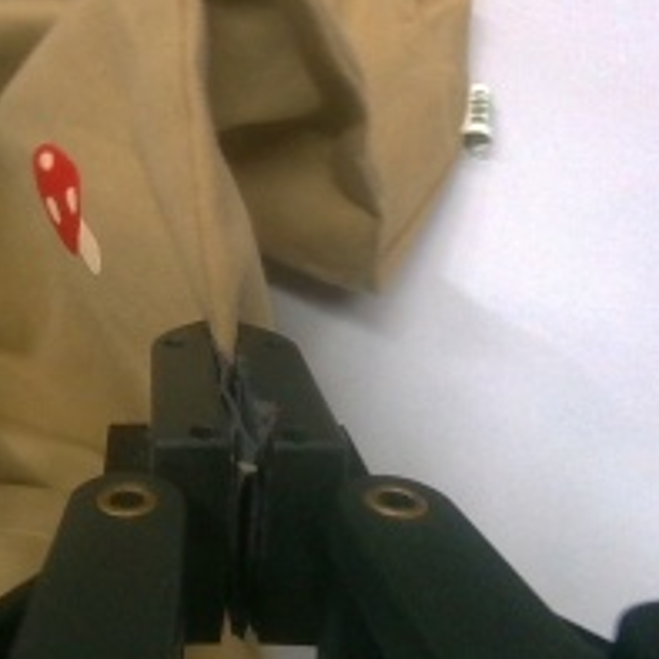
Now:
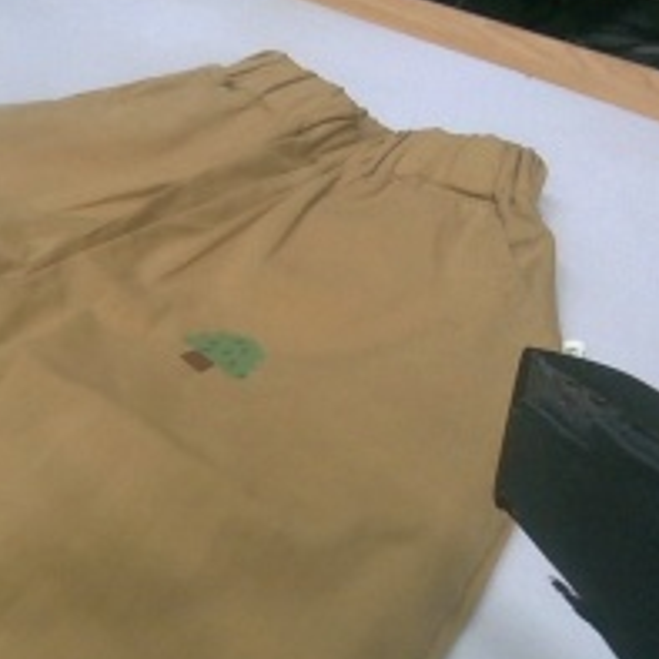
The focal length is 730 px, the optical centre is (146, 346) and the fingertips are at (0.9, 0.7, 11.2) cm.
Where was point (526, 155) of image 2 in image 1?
out of view
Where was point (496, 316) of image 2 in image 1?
[398, 67]
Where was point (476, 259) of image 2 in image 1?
[380, 12]
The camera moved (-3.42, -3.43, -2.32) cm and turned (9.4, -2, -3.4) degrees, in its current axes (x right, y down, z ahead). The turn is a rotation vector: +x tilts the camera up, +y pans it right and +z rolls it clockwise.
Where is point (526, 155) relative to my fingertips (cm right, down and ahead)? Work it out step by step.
Match in image 1: out of view, so can't triangulate
Depth by eye ≈ 30.2 cm
Right of the camera ≈ 15.9 cm
Down from the camera ≈ -8.0 cm
Offset = (right, down, depth) − fingertips = (15.9, -8.0, 30.2) − (0.9, 0.7, 11.2) = (15.0, -8.7, 19.0) cm
Would the fingertips close on that exact spot? no
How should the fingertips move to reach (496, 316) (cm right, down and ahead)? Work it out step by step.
Match in image 1: (398, 67)
Lens distortion: small
Corrected for the turn = (398, 67) rotated by (-9.4, 2, 3.4) degrees = (427, 210)
Parallax in y = 210 − 316 = -106 px
Pixels from centre = 210 − 346 = -136 px
Depth = (focal length × move down − pixels from centre × move ahead) / parallax = (730 × (-3.43) − (-136) × (-2.32)) / (-106) = (-2503.9 − 315.52) / (-106) = -2819.42 / (-106) = 26.6 cm
Right of the camera = (x − centre x) × depth / focal length = (496 − 146) × 26.6 / 730 = 12.8 cm
Down from the camera = (y − centre y) × depth / focal length = (316 − 346) × 26.6 / 730 = -1.1 cm
Offset = (right, down, depth) − fingertips = (12.8, -1.1, 26.6) − (0.9, 0.7, 11.2) = (11.9, -1.8, 15.4) cm
Would the fingertips close on that exact spot? no
